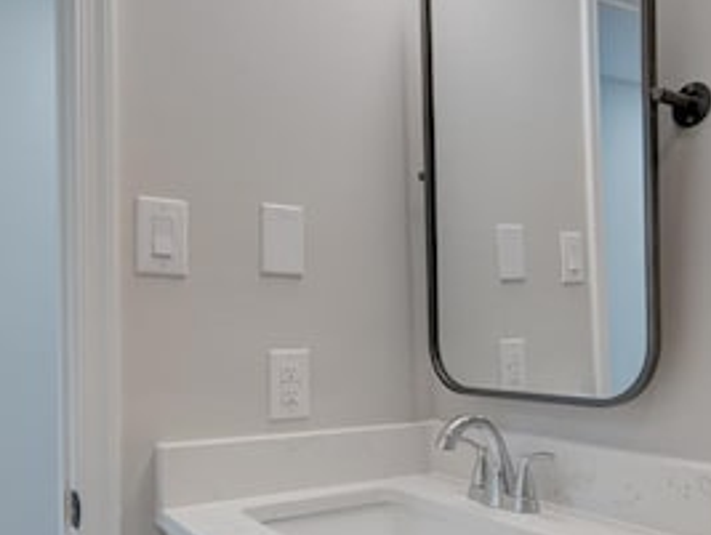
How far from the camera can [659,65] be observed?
0.93 metres

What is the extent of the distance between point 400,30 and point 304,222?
1.48ft

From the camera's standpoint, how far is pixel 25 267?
77.1 inches

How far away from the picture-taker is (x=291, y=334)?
119 centimetres

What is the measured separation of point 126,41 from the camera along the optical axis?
43.7 inches

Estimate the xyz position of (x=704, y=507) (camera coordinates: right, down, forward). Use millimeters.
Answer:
(448, 309, 785)

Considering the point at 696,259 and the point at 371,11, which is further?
the point at 371,11

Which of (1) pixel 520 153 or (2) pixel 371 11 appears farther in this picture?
(2) pixel 371 11

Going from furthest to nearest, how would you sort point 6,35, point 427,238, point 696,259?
point 6,35
point 427,238
point 696,259

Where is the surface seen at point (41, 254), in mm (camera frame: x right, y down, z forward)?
(-879, -17, 1986)

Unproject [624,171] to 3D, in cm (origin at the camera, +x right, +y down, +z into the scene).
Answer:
(38, -13, 93)

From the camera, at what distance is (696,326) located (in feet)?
2.78

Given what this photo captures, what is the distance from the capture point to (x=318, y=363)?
121cm

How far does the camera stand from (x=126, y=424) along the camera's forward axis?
3.39 feet

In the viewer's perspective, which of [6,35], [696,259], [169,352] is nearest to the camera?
[696,259]

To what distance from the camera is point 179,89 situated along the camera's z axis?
1.14 metres

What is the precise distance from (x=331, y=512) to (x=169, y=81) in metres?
0.76

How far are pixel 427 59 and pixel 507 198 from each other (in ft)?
1.08

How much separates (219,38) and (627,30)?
65cm

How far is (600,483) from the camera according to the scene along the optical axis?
924mm

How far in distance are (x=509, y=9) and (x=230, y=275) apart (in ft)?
2.15

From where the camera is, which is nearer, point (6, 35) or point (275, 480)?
point (275, 480)

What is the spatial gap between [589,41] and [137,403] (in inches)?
34.6
